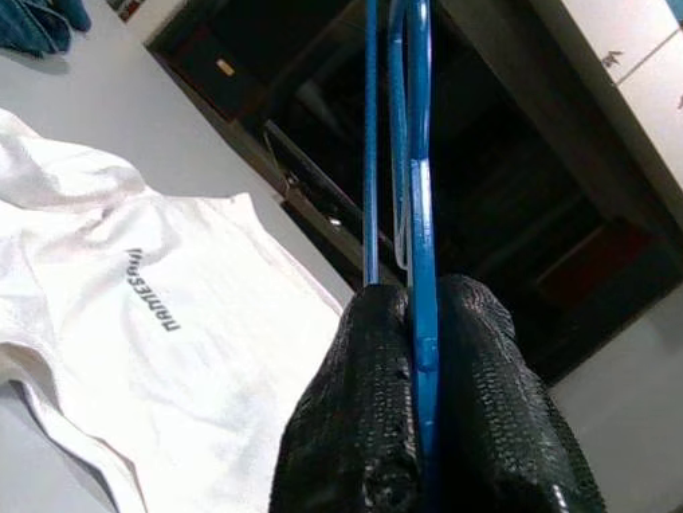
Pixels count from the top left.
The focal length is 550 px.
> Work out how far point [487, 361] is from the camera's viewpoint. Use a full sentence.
The range from the camera to point [487, 361] is 2.6 inches.
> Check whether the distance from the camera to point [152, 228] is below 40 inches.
Yes
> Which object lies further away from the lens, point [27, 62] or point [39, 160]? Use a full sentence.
Of point [27, 62] and point [39, 160], the more remote from the camera is point [27, 62].
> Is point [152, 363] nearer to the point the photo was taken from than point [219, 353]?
Yes
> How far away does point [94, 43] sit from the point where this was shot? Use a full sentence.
Along the camera's viewing axis, point [94, 43] is 32.7 inches out.
